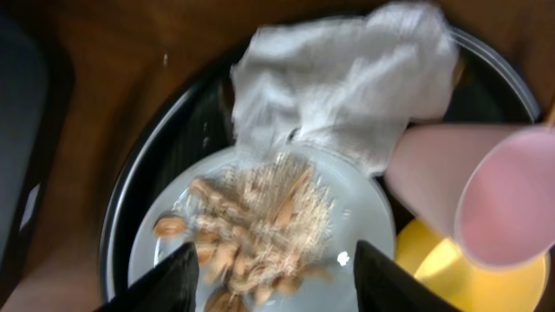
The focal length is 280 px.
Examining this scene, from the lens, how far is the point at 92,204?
0.185 metres

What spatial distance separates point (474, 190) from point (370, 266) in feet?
0.525

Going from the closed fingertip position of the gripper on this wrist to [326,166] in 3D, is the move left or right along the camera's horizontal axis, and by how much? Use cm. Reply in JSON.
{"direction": "right", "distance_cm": 3.5}

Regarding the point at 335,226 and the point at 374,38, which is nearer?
the point at 374,38

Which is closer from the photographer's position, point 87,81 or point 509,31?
point 87,81

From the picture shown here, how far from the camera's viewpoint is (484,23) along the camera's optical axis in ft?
0.697

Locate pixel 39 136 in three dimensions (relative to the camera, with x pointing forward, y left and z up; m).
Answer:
(0.158, 0.135, 0.011)

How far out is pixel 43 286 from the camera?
0.191 meters

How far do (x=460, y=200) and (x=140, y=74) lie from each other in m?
0.192

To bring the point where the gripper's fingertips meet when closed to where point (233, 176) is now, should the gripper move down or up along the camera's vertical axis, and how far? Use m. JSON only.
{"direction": "up", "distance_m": 0.021}

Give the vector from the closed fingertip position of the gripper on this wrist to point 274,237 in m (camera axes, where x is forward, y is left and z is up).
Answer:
(0.100, 0.002, -0.022)

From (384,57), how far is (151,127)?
0.138 m

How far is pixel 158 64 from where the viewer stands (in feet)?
0.572

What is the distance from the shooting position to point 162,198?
0.174 metres

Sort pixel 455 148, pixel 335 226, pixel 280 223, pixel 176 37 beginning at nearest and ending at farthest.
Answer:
pixel 455 148 < pixel 176 37 < pixel 280 223 < pixel 335 226

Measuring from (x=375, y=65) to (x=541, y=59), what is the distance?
18.4 centimetres

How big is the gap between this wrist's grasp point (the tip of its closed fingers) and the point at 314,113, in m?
0.084

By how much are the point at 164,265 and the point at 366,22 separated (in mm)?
166

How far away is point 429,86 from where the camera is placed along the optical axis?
16.4 centimetres

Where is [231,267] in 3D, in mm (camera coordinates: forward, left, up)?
(199, 33, -78)

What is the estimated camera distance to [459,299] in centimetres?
25.1

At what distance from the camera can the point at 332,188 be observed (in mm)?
209

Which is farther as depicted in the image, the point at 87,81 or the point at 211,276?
the point at 211,276

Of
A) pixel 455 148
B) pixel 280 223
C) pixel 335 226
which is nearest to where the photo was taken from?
pixel 455 148

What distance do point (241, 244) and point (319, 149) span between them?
0.273 feet

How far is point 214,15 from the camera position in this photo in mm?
175

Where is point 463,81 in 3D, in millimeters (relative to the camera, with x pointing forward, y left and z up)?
(213, -142, 58)
